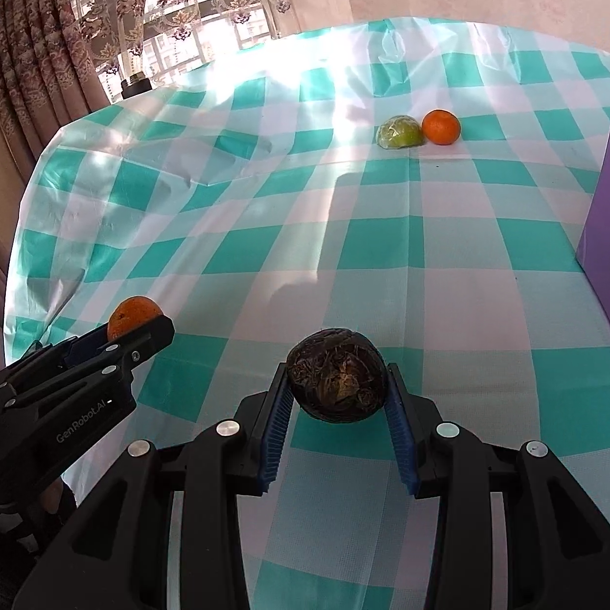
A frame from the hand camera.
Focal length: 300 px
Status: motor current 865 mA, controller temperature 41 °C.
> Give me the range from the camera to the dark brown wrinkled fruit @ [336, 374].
around 10.2 centimeters
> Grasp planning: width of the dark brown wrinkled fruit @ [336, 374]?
around 3.7 centimeters
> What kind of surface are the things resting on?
They are on a surface covered with a shiny green and white checkered cloth.
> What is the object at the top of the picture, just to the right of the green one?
A small orange citrus fruit
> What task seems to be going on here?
Picking up or moving round produce with grippers
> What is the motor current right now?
The motor current is 865 mA.
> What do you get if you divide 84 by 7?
84 divided by 7 is 12.
